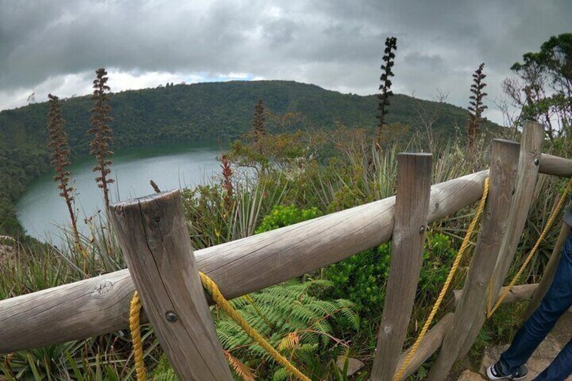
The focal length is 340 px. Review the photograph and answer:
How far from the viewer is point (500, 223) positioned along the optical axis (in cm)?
192

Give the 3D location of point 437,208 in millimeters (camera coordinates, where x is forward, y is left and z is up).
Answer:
(1545, -688, -80)

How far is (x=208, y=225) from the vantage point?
157 inches

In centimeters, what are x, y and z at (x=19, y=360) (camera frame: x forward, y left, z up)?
(238, 186, -119)

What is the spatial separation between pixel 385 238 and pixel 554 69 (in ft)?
54.2

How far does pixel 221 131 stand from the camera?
41094mm

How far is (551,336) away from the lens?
2.88 metres

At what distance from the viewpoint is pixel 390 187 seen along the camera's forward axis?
3691 mm

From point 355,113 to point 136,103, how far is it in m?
35.5

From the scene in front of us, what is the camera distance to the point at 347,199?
11.7ft

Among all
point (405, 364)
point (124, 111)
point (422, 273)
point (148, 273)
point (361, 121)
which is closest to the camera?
point (148, 273)

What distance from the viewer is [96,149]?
4984mm

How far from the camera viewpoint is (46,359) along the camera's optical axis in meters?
2.35

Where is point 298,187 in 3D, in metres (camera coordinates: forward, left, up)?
(5.01, -0.18, 0.04)

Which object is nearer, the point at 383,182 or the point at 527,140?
the point at 527,140

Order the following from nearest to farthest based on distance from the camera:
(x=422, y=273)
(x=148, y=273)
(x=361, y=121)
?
(x=148, y=273) → (x=422, y=273) → (x=361, y=121)

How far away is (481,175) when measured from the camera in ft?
6.42

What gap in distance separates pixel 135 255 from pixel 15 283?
3.17 m

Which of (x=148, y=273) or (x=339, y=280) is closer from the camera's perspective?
(x=148, y=273)

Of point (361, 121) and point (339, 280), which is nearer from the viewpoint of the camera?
point (339, 280)

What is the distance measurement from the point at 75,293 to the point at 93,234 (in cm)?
290

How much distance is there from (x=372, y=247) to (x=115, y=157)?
142 feet

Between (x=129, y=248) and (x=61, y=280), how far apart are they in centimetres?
303
